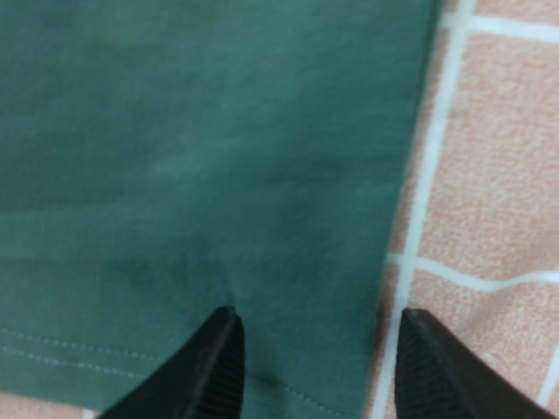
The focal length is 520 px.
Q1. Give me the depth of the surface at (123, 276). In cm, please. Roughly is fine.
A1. around 13 centimetres

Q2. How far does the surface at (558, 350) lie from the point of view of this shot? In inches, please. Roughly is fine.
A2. around 5 inches

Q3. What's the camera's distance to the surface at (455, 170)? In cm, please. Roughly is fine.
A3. around 10 centimetres

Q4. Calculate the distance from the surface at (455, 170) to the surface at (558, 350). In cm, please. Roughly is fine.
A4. around 5 centimetres

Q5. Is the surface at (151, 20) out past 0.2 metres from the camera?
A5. nope

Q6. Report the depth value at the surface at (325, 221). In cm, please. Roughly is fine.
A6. around 11 centimetres

